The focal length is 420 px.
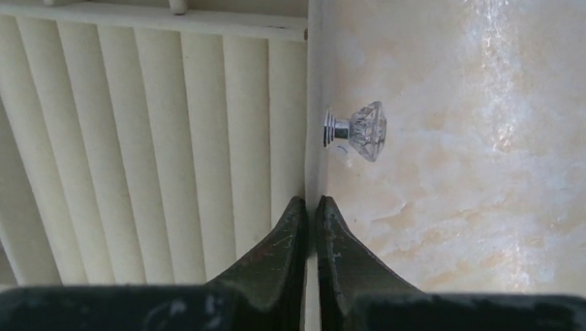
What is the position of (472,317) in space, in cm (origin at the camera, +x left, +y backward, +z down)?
(-1.4, -3.2, 1.2)

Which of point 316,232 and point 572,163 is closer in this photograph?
point 316,232

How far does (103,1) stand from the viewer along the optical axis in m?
0.172

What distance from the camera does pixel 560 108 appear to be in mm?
200

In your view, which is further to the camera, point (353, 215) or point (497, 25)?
point (353, 215)

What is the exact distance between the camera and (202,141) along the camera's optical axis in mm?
168

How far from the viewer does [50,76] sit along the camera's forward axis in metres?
0.179

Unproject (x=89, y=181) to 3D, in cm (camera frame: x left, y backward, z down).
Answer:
(9.1, -19.5, 0.7)

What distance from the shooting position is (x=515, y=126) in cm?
20.9

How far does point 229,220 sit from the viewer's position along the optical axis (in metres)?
0.181

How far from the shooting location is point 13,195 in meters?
0.200

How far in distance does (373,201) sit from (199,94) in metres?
0.131

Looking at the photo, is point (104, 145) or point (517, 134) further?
point (517, 134)

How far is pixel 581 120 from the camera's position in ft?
0.658

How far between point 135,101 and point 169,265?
0.080m

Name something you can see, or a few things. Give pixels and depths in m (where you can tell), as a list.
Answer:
- ribbed rolls (157, 154): 0.177 m
- crystal knob (360, 130)

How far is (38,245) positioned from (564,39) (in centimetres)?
27.2

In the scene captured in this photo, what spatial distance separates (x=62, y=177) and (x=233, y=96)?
0.320 feet
